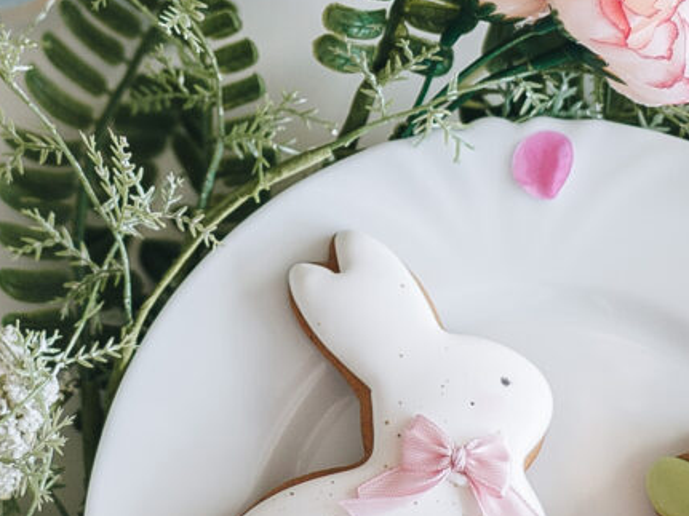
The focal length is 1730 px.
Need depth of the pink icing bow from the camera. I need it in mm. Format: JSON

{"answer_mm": 375}

